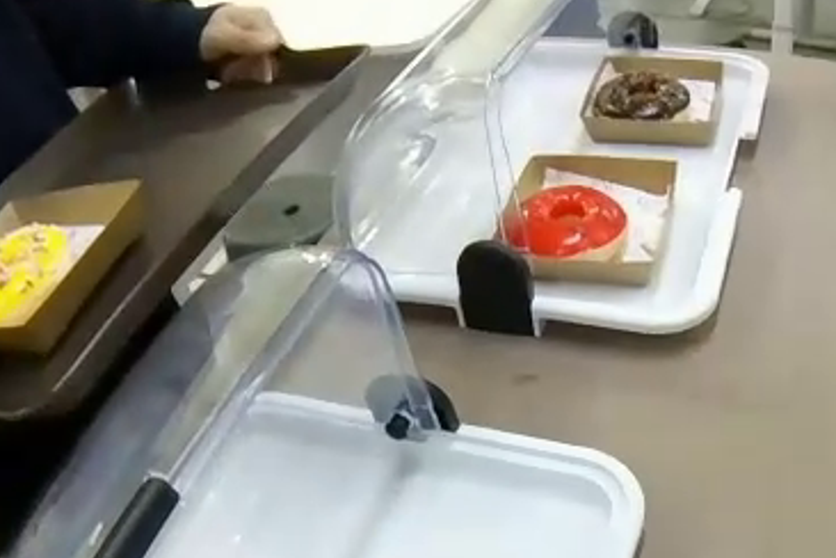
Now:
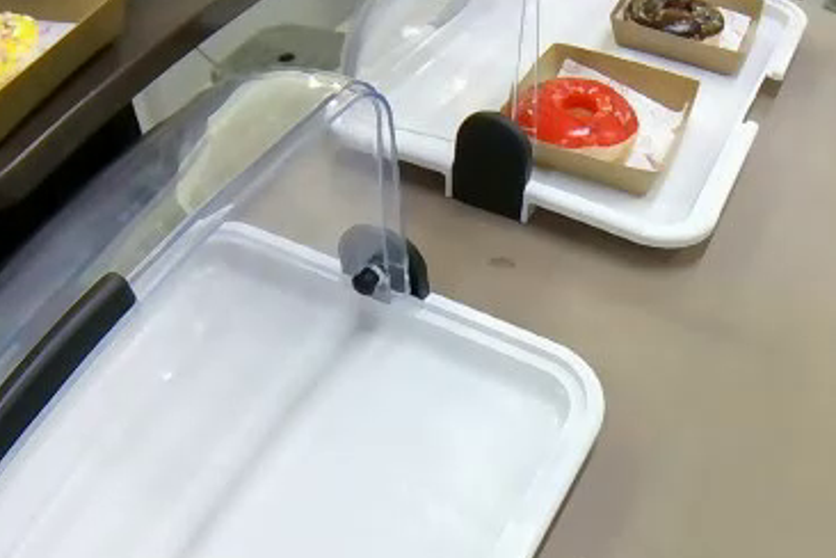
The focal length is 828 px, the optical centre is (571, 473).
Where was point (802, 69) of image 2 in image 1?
[775, 122]
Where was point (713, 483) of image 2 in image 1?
[763, 549]
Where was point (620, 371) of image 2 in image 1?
[652, 460]
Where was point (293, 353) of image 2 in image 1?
[344, 505]
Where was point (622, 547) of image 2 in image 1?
out of view
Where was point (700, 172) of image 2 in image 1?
[694, 249]
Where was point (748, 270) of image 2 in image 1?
[759, 334]
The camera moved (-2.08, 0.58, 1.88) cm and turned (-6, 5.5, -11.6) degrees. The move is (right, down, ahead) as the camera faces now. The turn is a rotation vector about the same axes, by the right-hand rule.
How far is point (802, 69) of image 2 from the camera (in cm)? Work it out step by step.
In image 1: (775, 122)
Lens distortion: too large to triangulate
Depth by eye ≈ 73.3 cm
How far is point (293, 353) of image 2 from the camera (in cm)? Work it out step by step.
In image 1: (344, 505)
Lens distortion: too large to triangulate
Depth by eye ≈ 47.0 cm
